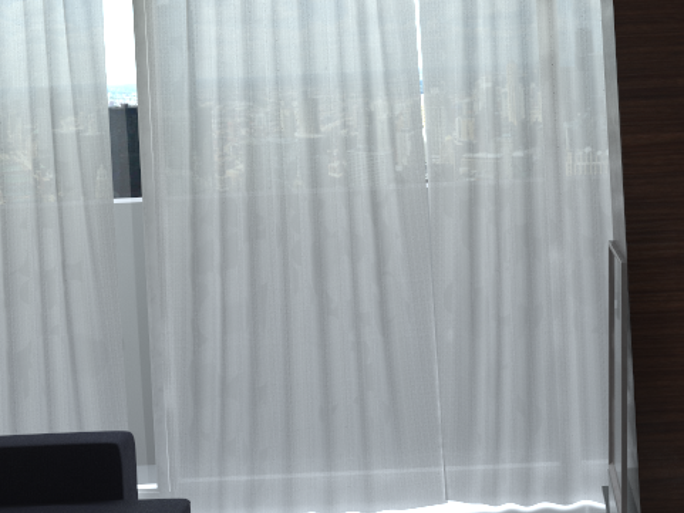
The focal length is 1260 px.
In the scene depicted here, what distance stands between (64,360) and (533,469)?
1981 mm

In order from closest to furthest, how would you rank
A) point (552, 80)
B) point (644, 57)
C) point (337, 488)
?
point (644, 57) → point (552, 80) → point (337, 488)

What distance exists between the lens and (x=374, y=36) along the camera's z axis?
5.05m

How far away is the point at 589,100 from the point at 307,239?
4.19 ft

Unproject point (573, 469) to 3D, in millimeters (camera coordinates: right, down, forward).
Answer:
(934, 853, 5131)

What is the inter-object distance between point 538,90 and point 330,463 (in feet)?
5.64

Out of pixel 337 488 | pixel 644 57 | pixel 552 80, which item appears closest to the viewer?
pixel 644 57

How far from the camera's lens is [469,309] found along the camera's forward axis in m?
5.07

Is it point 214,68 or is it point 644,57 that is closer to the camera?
point 644,57

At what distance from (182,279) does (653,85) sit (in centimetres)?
257

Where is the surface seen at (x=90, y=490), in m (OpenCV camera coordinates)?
(-0.89, 0.82, 4.79)

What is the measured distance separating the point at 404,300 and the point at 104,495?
4.38 ft

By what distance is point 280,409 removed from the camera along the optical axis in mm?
5283

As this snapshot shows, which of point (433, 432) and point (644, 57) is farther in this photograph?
point (433, 432)

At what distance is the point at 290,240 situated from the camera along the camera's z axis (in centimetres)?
518

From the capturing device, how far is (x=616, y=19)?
3261 millimetres

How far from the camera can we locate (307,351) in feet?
17.3

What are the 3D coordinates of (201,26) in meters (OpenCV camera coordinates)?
(-0.57, -0.93, 5.09)

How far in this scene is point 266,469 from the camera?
5326mm

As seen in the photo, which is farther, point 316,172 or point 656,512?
point 316,172

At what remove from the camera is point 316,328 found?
17.1 ft

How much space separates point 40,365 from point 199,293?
772 millimetres

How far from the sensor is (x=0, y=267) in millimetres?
5448
